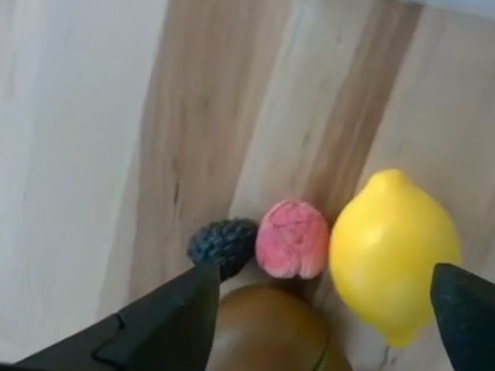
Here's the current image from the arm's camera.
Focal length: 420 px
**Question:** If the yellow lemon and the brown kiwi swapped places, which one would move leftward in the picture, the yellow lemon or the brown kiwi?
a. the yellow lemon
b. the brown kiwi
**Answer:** a

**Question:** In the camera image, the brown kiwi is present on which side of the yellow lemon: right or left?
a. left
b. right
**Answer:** a

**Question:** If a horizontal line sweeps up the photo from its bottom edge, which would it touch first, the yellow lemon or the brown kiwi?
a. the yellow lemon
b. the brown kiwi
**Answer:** b

